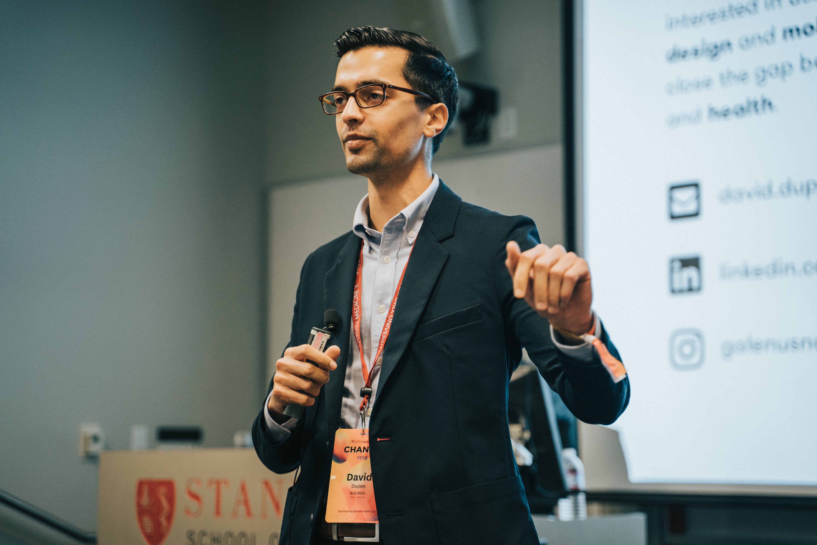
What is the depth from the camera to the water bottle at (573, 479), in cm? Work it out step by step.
Edge pixels: (569, 447), (571, 520)
True span across the line of sight ≈ 27.8 cm
Span in the image = √((571 − 569)² + (520 − 447)²) = 73 px
Focal length ≈ 700 px
Distance = focal length × true span ÷ span in the image = 700 × 27.8 ÷ 73 = 266.6 cm
